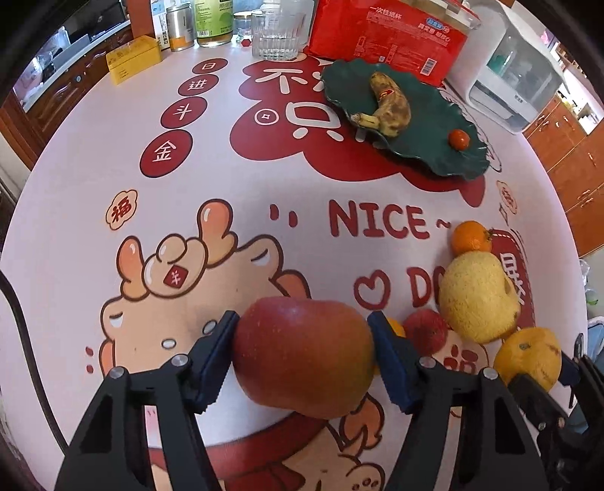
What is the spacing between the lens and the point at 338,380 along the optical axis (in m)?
0.08

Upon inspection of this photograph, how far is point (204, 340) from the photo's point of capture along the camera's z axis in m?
0.09

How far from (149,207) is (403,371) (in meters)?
0.20

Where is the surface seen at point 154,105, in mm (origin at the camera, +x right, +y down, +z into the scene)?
(-181, -187, 201)

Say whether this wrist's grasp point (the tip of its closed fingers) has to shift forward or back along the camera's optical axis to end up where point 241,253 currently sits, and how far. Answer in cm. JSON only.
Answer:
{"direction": "forward", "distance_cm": 2.3}

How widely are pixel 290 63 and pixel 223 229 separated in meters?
0.29

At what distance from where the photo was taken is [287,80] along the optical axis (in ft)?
0.78

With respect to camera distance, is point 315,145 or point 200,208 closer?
point 200,208

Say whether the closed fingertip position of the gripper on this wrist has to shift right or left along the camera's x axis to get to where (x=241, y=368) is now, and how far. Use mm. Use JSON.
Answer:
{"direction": "left", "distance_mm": 25}

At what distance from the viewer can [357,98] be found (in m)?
0.22

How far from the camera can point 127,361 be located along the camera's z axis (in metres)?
0.12

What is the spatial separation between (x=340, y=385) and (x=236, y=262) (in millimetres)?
103

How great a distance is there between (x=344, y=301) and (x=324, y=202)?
7.7 cm

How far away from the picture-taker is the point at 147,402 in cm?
5.9

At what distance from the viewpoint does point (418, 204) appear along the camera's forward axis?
0.19 m

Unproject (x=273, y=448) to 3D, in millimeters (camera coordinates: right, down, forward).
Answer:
(-18, 125, 112)

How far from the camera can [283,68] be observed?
25.2cm

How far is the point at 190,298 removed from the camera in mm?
139

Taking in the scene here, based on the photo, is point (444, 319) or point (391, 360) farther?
point (444, 319)

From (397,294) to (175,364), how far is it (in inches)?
5.80

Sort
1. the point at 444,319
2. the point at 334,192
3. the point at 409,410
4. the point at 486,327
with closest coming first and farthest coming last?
the point at 409,410, the point at 486,327, the point at 444,319, the point at 334,192

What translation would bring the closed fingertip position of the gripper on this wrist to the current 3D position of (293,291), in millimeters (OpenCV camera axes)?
(-5, -12, 19)

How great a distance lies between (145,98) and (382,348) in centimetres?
37.2

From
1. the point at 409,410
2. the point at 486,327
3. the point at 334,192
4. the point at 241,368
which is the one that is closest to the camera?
the point at 409,410

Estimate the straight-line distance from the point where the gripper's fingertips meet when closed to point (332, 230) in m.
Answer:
0.07

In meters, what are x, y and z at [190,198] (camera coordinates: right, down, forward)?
(-0.086, -0.045, 0.163)

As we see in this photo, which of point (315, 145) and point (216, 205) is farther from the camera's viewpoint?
point (315, 145)
